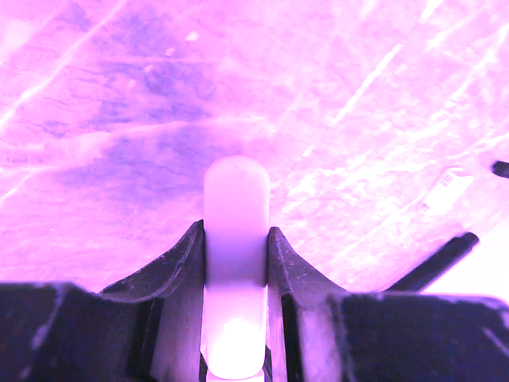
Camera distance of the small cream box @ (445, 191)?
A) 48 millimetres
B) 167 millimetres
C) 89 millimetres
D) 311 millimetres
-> D) 311 millimetres
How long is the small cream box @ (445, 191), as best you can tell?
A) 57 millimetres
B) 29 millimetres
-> A) 57 millimetres
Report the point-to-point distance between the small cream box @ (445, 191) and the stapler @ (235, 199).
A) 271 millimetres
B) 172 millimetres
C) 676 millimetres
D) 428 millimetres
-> A) 271 millimetres
